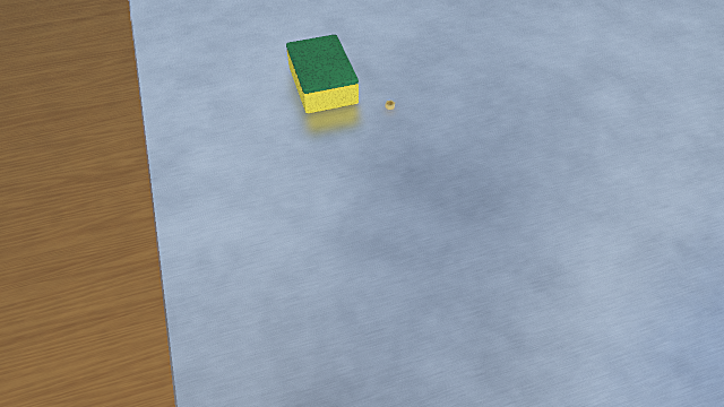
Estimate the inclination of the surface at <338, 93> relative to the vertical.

1°

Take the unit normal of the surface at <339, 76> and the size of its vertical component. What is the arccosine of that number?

1°

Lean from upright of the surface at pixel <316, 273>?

90°

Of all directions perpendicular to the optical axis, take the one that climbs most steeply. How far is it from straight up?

49°

